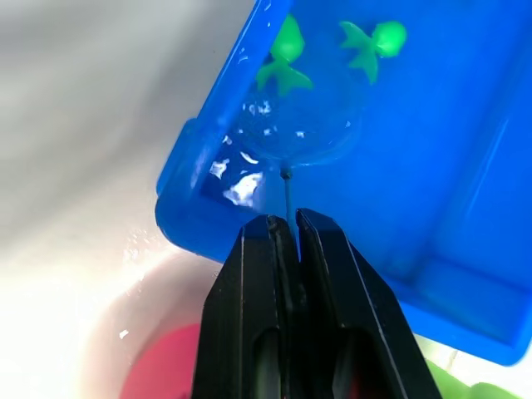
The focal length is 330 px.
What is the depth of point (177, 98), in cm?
18.1
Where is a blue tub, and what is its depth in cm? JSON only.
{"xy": [416, 158], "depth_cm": 21.4}
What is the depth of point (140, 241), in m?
0.183
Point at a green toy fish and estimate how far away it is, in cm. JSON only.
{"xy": [386, 41], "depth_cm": 19.2}
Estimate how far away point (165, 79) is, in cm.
17.8
